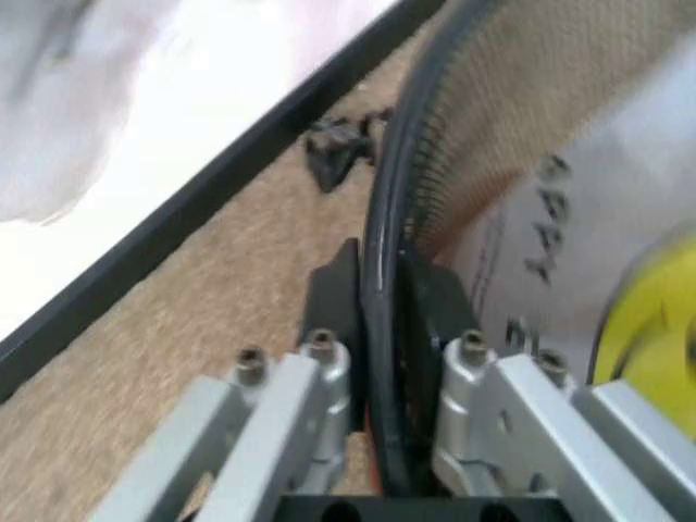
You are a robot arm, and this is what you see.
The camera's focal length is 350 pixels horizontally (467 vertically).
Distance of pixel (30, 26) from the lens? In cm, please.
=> That's 12.4 cm.
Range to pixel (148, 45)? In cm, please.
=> The depth is 17.8 cm.
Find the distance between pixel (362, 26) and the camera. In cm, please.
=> The camera is 35.6 cm from pixel (362, 26).
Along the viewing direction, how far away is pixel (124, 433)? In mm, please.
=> 319 mm or so.
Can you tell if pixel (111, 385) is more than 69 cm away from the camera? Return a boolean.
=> false
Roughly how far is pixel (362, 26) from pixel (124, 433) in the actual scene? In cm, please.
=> About 37.0 cm.
